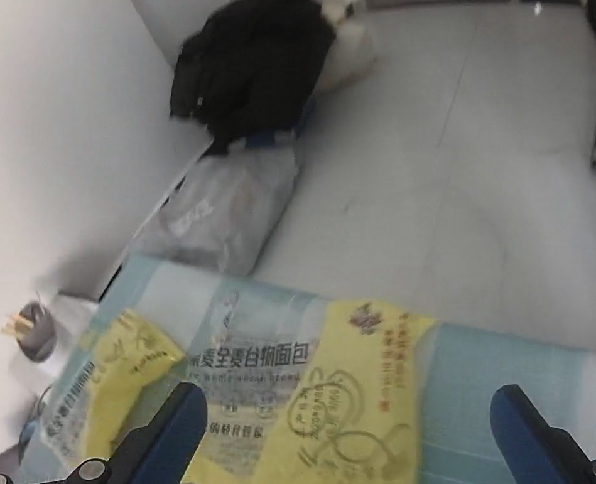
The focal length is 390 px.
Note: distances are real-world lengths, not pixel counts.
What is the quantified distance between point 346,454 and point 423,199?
0.751 meters

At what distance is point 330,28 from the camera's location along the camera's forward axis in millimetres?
1027

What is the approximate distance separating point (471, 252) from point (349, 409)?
61.9cm

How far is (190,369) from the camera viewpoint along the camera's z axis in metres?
0.200

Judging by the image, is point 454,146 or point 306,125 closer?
point 454,146

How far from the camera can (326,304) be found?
188mm

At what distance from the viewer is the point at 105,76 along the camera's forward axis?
2.918 feet

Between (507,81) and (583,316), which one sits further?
(507,81)

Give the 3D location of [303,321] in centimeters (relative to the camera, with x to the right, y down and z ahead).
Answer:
(0.2, 3.8, 18.3)

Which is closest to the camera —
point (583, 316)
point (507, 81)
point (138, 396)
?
point (138, 396)

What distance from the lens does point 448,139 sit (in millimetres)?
928

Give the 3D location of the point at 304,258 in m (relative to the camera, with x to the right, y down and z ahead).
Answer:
(0.014, 0.035, 0.838)

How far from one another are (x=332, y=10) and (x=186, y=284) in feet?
4.235

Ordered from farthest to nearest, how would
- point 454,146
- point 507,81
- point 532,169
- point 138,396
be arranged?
point 507,81
point 454,146
point 532,169
point 138,396

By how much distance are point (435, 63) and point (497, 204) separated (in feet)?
2.538

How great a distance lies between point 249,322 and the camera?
20.0 cm

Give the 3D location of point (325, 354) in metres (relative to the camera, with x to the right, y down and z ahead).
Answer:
(0.011, 0.049, 0.163)

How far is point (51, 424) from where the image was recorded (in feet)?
0.696

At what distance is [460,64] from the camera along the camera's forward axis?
1182 millimetres

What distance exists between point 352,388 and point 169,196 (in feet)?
3.502

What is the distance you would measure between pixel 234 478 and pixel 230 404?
0.120 ft

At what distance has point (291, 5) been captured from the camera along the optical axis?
93.3 cm
